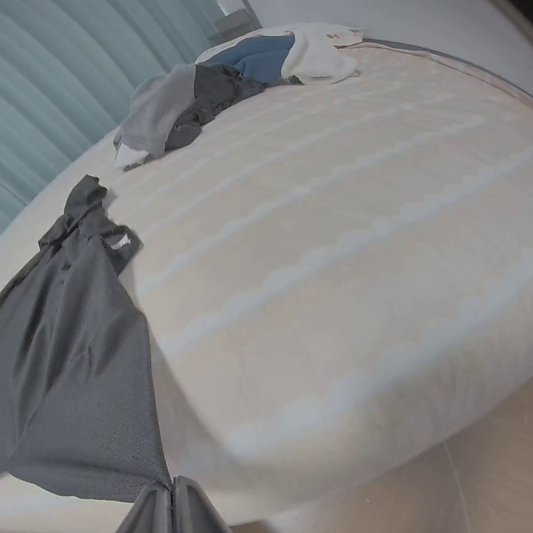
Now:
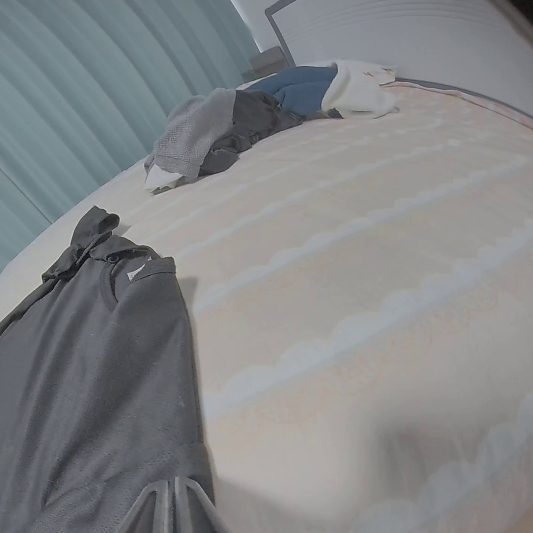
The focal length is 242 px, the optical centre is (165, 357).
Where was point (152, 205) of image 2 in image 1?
[125, 182]
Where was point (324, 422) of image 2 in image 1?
[254, 348]
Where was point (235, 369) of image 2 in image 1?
[192, 318]
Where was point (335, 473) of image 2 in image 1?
[262, 382]
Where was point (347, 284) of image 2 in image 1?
[279, 245]
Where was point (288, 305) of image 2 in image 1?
[232, 266]
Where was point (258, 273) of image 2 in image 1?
[211, 242]
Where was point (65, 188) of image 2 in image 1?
[38, 169]
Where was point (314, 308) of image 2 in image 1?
[251, 266]
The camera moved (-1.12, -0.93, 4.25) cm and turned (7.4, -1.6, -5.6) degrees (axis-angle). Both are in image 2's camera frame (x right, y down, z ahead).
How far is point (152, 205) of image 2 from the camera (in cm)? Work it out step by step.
Match in image 1: (125, 182)
Lens distortion: too large to triangulate
Estimated depth: about 34.4 cm
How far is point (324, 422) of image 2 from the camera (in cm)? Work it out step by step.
Match in image 1: (254, 348)
Lens distortion: too large to triangulate
Estimated depth: about 8.4 cm
